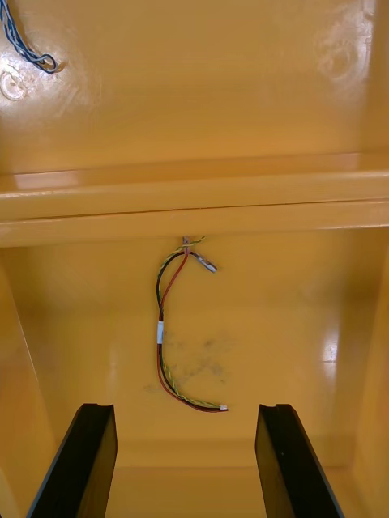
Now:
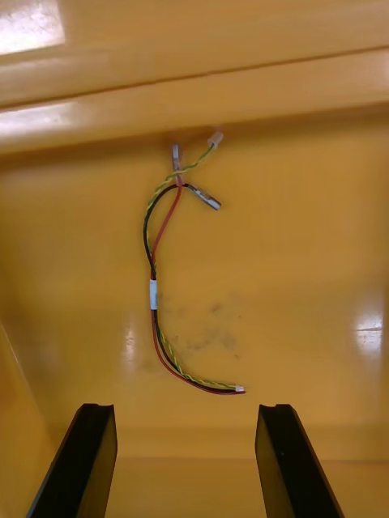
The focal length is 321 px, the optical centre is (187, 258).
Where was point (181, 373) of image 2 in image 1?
[178, 394]
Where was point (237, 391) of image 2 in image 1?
[221, 409]
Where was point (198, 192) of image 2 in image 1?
[200, 258]
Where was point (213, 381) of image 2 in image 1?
[202, 401]
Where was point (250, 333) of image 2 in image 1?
[233, 363]
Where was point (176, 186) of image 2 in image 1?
[183, 253]
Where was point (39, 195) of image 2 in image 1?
[75, 254]
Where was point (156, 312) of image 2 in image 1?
[161, 345]
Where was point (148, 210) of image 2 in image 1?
[161, 270]
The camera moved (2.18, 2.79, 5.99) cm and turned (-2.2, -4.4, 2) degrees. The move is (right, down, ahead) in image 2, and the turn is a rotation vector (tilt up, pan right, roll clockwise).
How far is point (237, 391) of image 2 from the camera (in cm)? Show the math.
Same point in image 1: (221, 409)
Lens distortion: small
Corrected for the turn = (221, 409) rotated by (2.2, 4.4, -2) degrees = (250, 394)
Shift in x = 250 - 237 = 13 px
Pixels from centre = 250 - 187 = 63 px
Depth = (focal length * move right - pixels from centre * move ahead) / shift = (321 * 2.18 - 63 * 5.99) / 13 = (699.78 - 377.37) / 13 = 322.41 / 13 = 24.8 cm
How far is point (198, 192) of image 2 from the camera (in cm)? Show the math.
Same point in image 1: (200, 258)
Lens distortion: small
Corrected for the turn = (200, 258) rotated by (2.2, 4.4, -2) degrees = (225, 245)
Shift in y = 245 - 192 = 53 px
Pixels from centre = 245 - 258 = -13 px
Depth = (focal length * move down - pixels from centre * move ahead) / shift = (321 * 2.79 - (-13) * 5.99) / 53 = (895.59 - (-77.87)) / 53 = 973.46 / 53 = 18.4 cm
